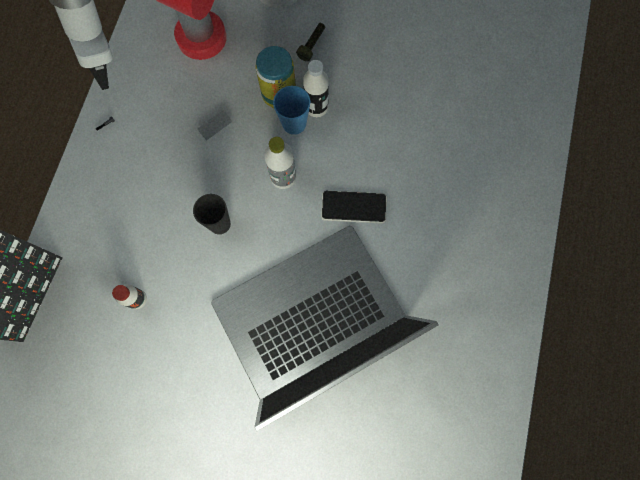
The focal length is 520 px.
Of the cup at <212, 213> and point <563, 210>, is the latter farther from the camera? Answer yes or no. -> Yes.
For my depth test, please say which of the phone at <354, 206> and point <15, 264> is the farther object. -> phone at <354, 206>
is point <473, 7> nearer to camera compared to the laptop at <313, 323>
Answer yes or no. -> No.
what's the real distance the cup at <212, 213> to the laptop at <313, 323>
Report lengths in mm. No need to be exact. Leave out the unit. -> 325
